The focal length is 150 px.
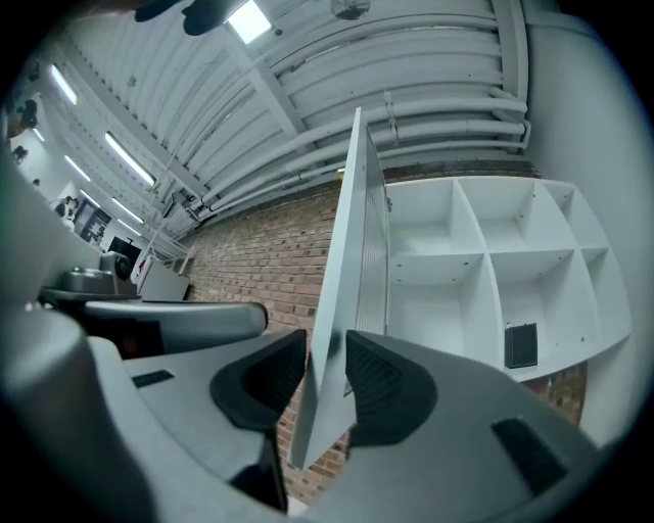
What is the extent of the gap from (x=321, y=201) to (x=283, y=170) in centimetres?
46.2

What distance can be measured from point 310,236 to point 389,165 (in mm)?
852

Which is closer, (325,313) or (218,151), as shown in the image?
(325,313)

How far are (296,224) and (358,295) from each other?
1.115 m

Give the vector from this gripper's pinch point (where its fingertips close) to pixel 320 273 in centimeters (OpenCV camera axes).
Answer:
(-2.5, 3.6, 75.8)

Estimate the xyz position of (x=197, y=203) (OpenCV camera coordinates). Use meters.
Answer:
(-1.861, -0.780, 1.793)

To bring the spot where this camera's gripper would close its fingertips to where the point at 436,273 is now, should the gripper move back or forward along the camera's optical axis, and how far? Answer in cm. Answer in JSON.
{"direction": "forward", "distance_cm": 32.9}

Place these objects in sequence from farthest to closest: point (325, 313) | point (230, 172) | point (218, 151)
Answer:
1. point (230, 172)
2. point (218, 151)
3. point (325, 313)

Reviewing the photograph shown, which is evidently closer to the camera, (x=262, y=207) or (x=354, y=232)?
(x=354, y=232)

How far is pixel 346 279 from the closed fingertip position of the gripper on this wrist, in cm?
4.6

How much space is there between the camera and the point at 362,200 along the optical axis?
170 millimetres

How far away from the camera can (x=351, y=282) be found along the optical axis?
0.130 metres

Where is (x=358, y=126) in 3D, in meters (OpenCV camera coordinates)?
(0.062, -0.252, 0.240)

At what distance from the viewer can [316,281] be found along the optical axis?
0.852 metres

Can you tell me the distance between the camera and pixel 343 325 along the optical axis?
0.383ft

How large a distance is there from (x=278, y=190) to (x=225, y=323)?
178.2 cm

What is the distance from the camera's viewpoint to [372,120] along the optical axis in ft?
2.494

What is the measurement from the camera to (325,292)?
4.51 inches

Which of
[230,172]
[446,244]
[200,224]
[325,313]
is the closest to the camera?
[325,313]

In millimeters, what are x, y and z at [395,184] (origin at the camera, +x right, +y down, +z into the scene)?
(272, -284, 537)

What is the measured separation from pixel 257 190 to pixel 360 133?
1.618 metres

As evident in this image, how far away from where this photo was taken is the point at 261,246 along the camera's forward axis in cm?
124.4

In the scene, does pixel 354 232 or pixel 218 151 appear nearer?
pixel 354 232

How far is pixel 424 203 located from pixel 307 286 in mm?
715

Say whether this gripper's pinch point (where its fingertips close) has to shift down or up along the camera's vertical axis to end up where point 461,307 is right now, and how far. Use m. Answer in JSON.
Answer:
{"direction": "down", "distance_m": 0.128}

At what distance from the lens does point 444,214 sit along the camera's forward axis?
1.912ft

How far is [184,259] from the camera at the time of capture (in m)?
2.217
